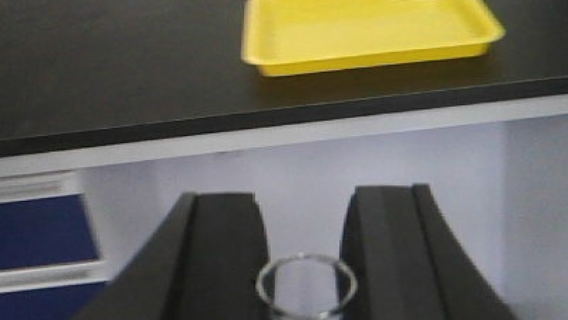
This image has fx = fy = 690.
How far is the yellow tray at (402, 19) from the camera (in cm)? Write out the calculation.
True size ≈ 33.2 cm
Edge pixels: (245, 36), (489, 11)
Apparent size = √((489 − 245)² + (36 − 11)²) = 245 px
Distance from the camera = focal length × true size ÷ apparent size = 690 × 33.2 ÷ 245 = 93.5 cm
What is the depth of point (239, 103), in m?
0.845
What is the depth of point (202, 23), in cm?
109.1
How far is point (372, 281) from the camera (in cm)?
9.4
